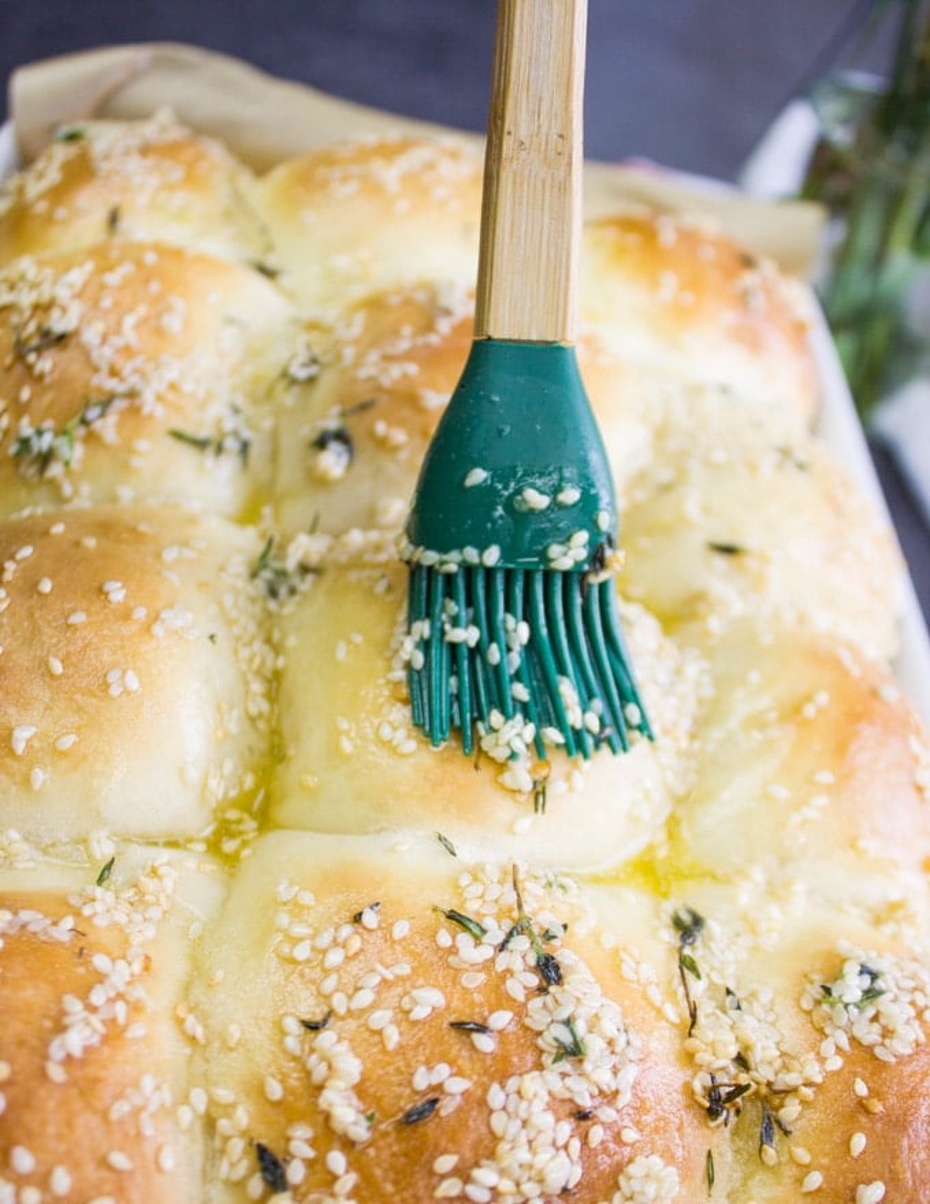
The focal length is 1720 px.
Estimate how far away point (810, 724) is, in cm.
30.5
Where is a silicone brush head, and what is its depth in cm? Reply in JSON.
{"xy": [519, 565], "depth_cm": 27.8}
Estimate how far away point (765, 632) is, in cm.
32.0
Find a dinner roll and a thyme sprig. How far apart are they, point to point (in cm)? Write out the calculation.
Dinner roll: pixel (443, 784), depth ≈ 28.2 cm
Thyme sprig: pixel (687, 959), depth ≈ 28.1 cm
Difference across the image ≈ 4.9 cm
Depth difference = 28.2 - 28.1 = 0.1 cm
Straight-line distance = √(difference across the image² + depth difference²) = √(4.9² + 0.1²) = 4.9 cm
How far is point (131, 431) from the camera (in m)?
0.32
